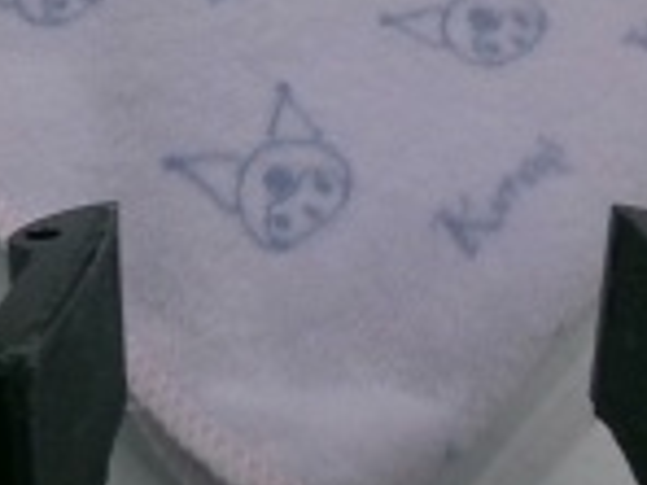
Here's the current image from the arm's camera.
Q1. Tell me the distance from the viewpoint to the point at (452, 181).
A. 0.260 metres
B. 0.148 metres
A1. B.

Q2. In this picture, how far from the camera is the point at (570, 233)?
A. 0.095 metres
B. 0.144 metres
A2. B.

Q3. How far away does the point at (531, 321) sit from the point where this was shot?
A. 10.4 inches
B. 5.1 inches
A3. B.

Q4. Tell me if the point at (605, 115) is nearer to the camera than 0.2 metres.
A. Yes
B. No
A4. A.

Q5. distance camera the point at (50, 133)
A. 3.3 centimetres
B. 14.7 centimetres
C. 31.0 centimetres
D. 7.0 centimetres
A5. B.

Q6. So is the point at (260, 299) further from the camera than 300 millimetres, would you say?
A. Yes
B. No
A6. B.

